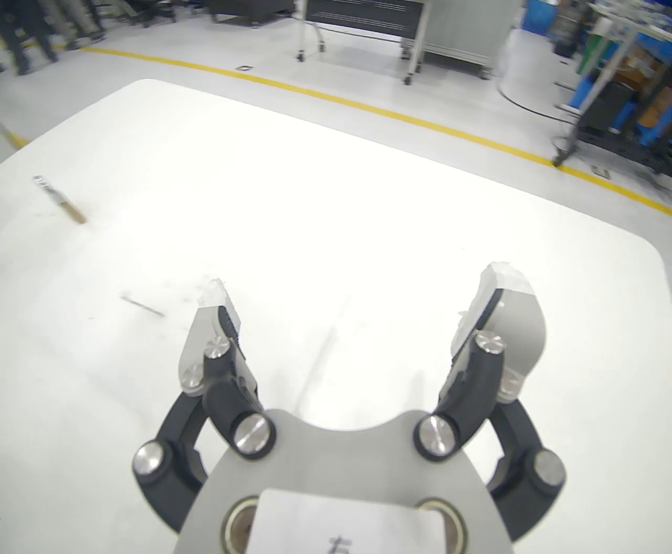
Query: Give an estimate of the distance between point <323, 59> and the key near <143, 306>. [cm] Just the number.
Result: 309.9
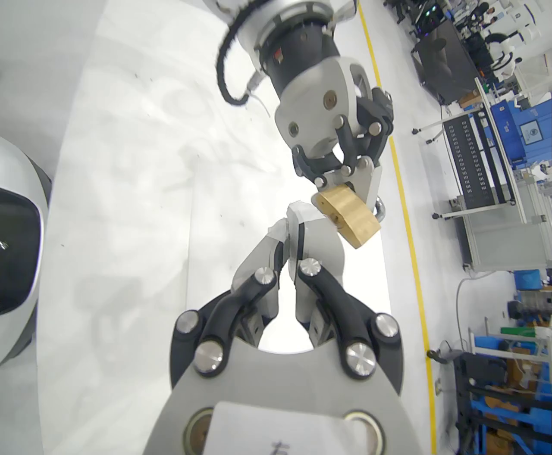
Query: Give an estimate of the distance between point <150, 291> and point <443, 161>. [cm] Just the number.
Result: 388.2
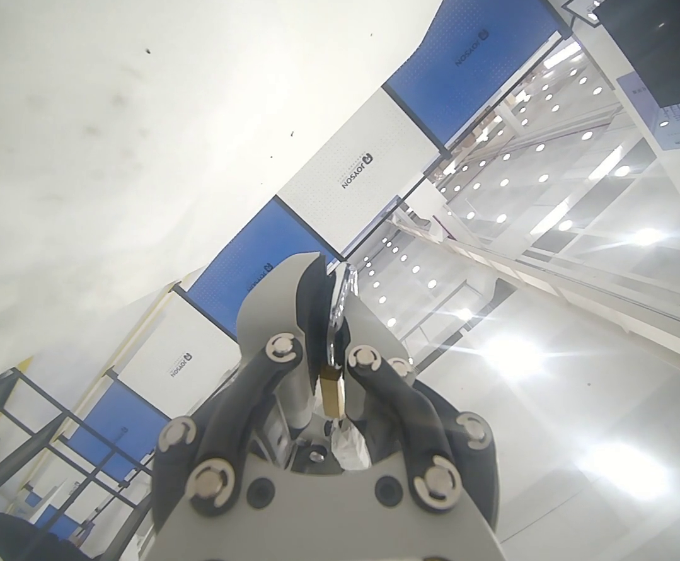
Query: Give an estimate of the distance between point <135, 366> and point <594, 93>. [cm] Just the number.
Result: 724.9
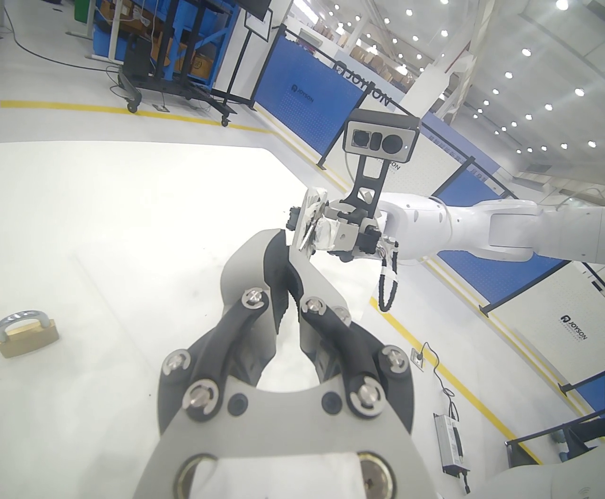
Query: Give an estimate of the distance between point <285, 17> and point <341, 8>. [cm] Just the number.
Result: 299.1
